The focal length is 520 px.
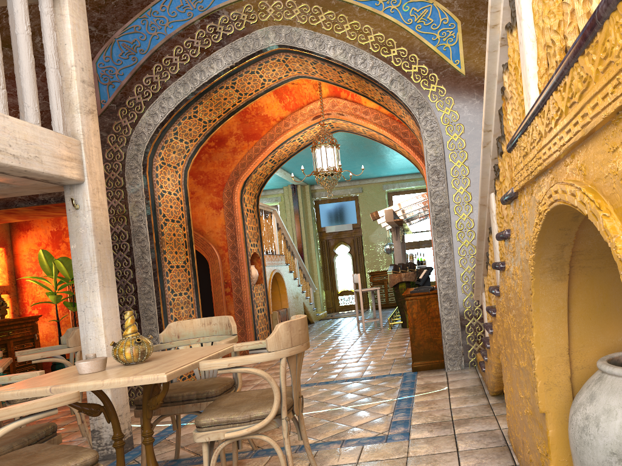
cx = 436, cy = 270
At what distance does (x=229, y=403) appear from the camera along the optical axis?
3.36 m

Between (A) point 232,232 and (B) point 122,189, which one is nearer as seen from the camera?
(B) point 122,189

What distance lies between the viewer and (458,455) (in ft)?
12.5

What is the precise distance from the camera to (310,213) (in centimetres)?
1729

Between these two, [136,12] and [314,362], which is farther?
[314,362]

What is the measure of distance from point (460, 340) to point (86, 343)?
3992 mm

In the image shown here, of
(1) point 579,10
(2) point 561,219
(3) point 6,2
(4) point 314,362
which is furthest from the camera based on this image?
(4) point 314,362

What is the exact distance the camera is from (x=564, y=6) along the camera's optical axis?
5.74 ft

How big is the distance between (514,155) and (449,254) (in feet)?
13.7

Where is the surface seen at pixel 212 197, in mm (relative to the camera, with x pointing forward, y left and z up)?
(9850, 4279, 1383)

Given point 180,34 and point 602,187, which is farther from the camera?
point 180,34

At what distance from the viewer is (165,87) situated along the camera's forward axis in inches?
262

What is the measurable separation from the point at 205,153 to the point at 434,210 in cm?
562

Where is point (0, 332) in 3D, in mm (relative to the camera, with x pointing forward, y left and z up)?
(8691, 7287, -1055)

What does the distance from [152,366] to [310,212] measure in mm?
14674

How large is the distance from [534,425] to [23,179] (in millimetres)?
4416

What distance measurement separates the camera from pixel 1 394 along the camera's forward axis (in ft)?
9.07

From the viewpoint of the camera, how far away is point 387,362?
7.69 metres

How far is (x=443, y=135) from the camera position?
6.68 meters

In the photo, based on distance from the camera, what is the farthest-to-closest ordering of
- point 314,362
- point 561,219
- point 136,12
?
1. point 314,362
2. point 136,12
3. point 561,219

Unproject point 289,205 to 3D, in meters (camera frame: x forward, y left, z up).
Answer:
(17.28, 4.92, 2.14)

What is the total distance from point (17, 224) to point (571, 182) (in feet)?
38.7

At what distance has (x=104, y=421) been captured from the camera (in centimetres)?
459
